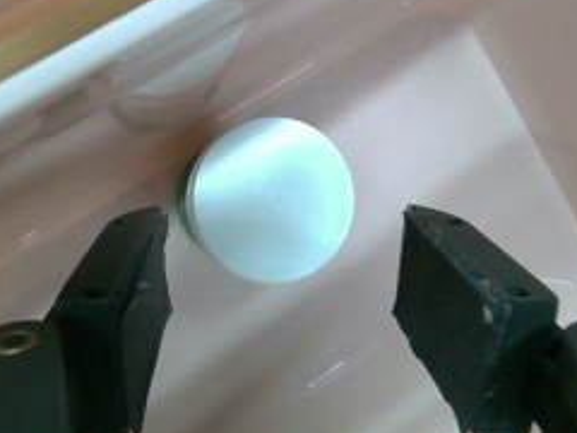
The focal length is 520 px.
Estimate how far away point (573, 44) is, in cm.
16.4
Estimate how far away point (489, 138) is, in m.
0.20
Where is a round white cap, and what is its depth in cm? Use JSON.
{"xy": [270, 200], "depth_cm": 12.4}
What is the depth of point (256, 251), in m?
0.12
